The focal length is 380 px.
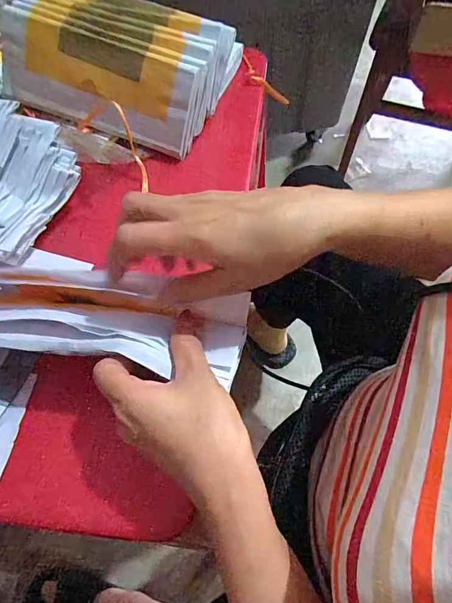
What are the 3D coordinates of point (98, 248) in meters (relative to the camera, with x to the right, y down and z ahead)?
(-0.133, -0.055, 0.403)

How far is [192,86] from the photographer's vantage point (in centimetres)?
41.5

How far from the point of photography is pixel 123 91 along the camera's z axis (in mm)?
438

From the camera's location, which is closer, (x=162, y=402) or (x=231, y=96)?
(x=162, y=402)

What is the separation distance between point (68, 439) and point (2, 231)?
0.200m

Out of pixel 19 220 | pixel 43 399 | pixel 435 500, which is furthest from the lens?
pixel 19 220

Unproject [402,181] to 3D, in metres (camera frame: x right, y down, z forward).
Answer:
(0.543, -0.367, 1.175)

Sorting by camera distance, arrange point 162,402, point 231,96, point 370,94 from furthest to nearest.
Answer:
point 370,94 → point 231,96 → point 162,402

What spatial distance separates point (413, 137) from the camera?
1.229m

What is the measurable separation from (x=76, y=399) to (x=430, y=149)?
4.312ft

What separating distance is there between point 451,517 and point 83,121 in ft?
1.696

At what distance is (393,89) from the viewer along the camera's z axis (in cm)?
79.5

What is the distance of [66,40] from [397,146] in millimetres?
1095

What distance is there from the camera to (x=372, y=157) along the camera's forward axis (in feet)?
3.945

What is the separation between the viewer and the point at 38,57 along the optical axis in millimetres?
452

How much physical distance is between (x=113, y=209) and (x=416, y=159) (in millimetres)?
1110

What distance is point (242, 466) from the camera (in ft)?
0.715

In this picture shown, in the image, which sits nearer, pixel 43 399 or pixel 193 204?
pixel 193 204

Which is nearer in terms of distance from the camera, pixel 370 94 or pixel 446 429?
pixel 446 429

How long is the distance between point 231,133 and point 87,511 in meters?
0.507

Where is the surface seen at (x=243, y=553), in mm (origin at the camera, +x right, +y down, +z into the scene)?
(9, 133, 200)

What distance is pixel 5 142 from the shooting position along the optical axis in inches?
14.17

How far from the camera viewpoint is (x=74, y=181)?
402 mm
